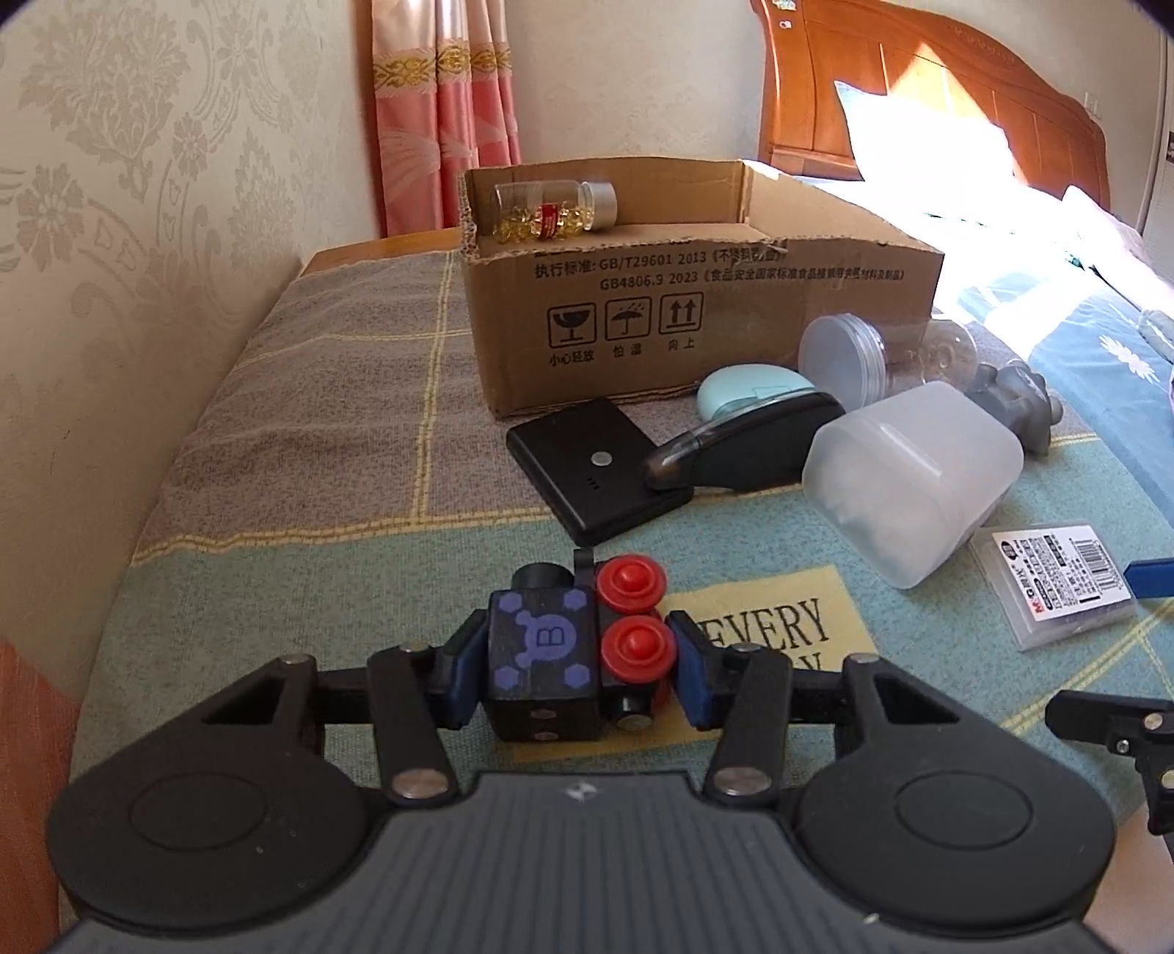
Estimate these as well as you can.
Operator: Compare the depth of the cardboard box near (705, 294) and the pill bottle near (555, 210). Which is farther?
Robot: The pill bottle.
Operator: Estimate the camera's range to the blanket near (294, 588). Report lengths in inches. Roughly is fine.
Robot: Approximately 7 inches.
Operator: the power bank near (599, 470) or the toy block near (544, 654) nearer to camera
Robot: The toy block.
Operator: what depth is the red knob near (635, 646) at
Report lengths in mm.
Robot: Approximately 125 millimeters.
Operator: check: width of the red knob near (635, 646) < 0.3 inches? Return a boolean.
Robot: False
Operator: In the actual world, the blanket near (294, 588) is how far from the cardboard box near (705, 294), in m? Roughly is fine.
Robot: Approximately 0.20 meters.
